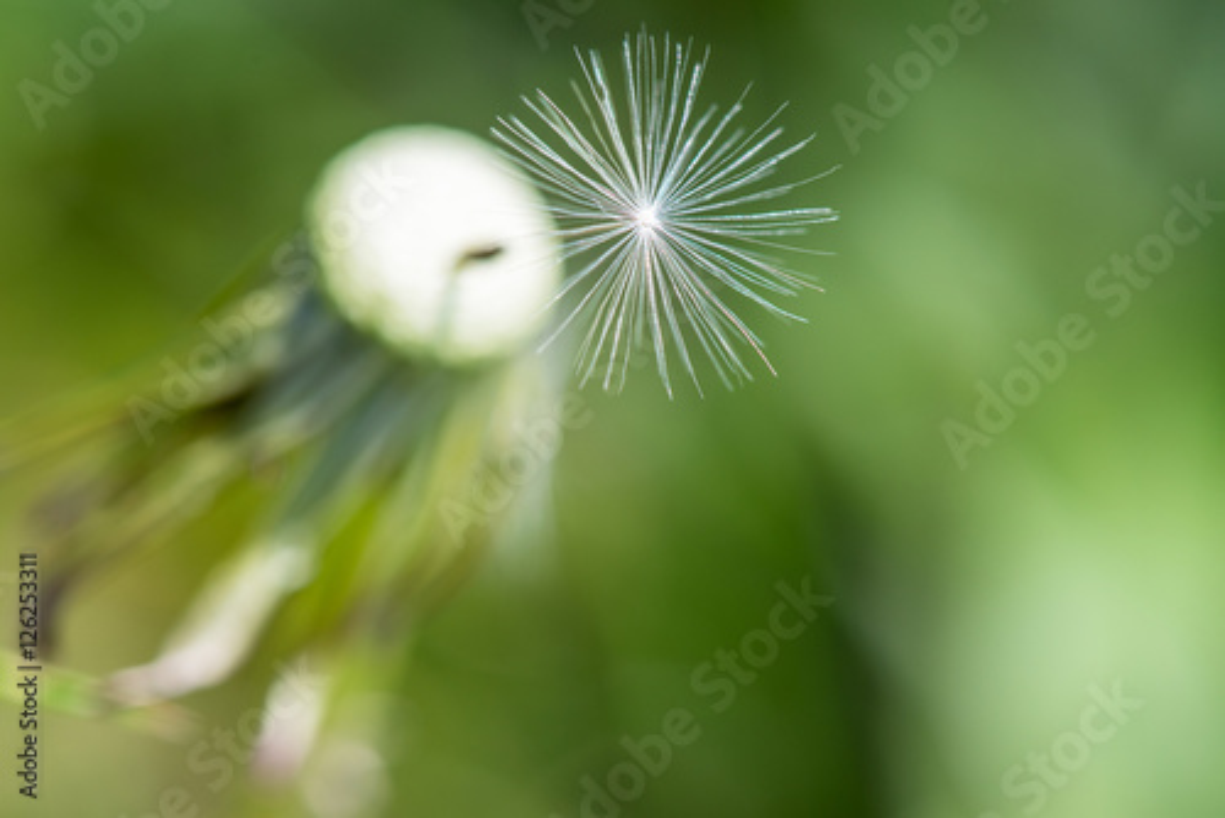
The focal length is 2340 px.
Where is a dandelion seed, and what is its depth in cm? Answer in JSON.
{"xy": [662, 214], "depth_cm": 8.3}
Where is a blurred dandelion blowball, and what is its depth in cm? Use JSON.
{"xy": [434, 243], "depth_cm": 8.8}
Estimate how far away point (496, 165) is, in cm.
9.0
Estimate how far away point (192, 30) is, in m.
0.110
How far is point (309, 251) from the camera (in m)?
0.089
